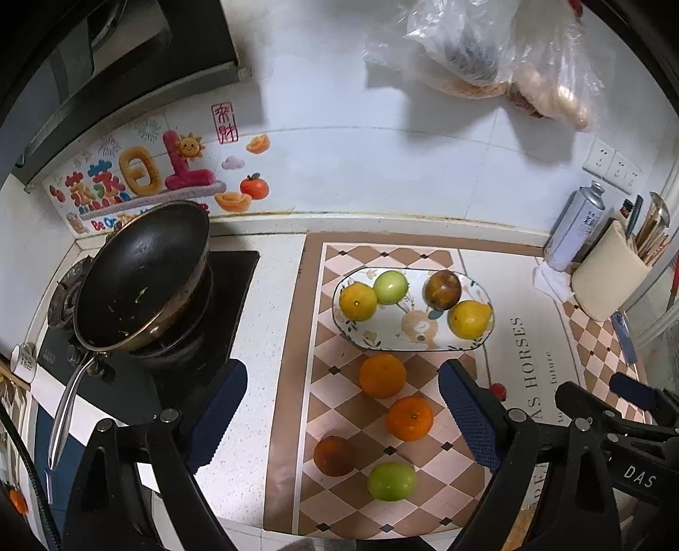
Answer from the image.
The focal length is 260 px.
Input: Is the yellow-orange citrus at (357, 302) nearer the camera than the dull brown round fruit at (334, 456), or is it the reverse? Reply in plain English.
Output: The dull brown round fruit sits closer.
Input: Is the checkered mat at (340, 382) nearer the camera than the black gas hob at (230, 296), or is it the reverse? Reply in plain English.
Output: The checkered mat sits closer.
Input: Is the speckled white countertop at (263, 305) nearer the camera than the glossy oval ceramic plate at (414, 343), or is it the reverse? Reply in plain English.
Output: The glossy oval ceramic plate sits closer.
Input: Is the spot at (423, 437) nearer the camera than the dark reddish-brown fruit at (442, 289), or is it the reverse? Reply in plain English.
Output: The spot at (423, 437) sits closer.
Input: Is the spot at (217, 212) nearer the camera than the smooth green apple at (391, 287), or is it the reverse? Reply in plain English.
Output: The smooth green apple at (391, 287) sits closer.
Input: Is the spot at (541, 242) nearer the camera than the spot at (350, 414), or is it the reverse? Reply in plain English.
Output: The spot at (350, 414) sits closer.
Input: Which has the larger depth value, the dimpled yellow lemon at (470, 319) or the spot at (350, 274)? Reply in plain English.
Output: The farther one is the spot at (350, 274).
Input: What distance is the spot at (533, 246) from the camera at? Reply in plain English.
Output: Around 52.7 cm.
